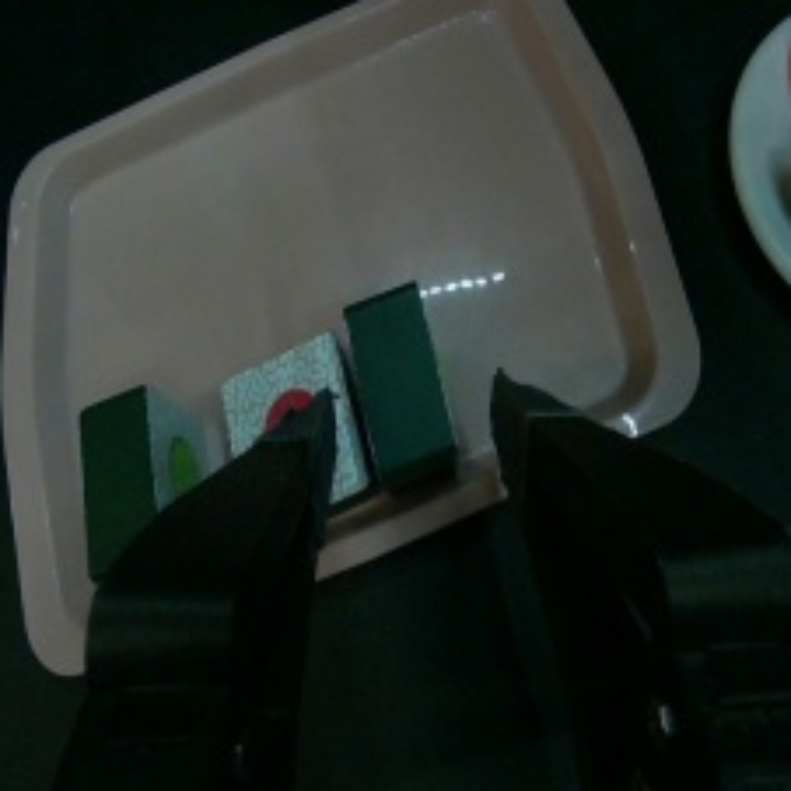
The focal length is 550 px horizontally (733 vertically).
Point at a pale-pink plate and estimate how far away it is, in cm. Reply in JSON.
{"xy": [253, 218], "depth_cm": 21.6}
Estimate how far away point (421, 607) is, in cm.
17.2
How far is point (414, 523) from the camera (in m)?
0.168
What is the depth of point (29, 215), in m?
0.215
